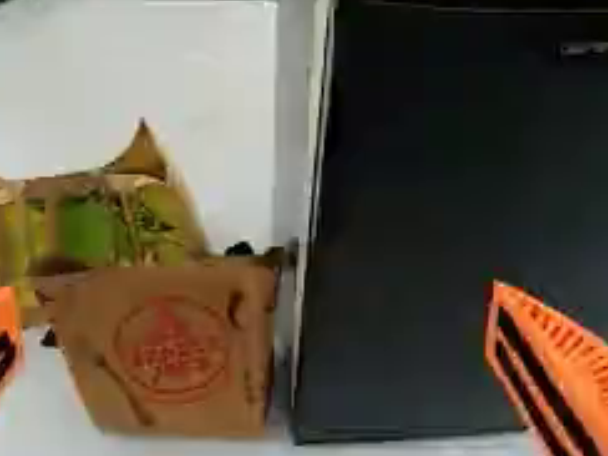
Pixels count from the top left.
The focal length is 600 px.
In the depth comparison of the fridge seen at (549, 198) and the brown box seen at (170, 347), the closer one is the fridge.
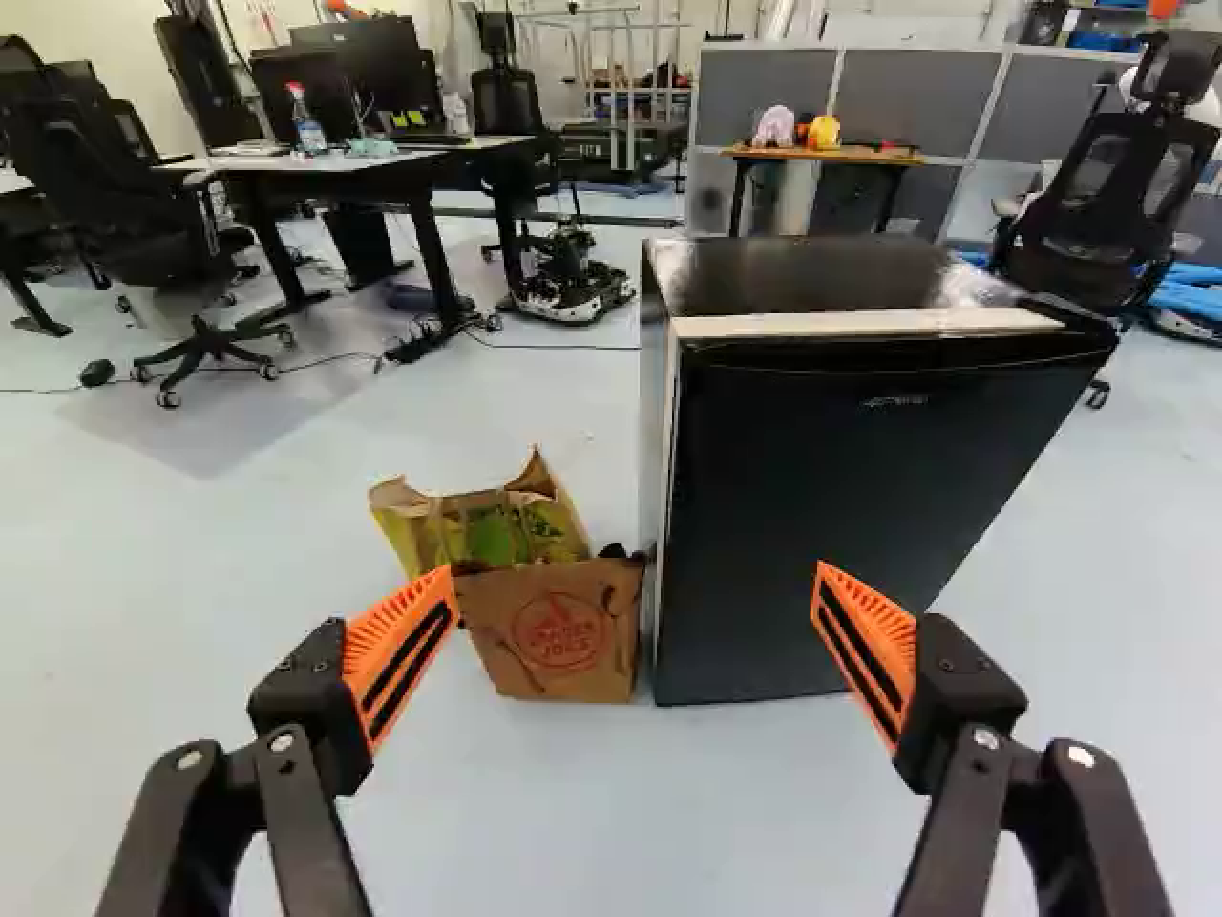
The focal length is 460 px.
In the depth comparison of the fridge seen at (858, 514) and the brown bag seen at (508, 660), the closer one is the fridge.
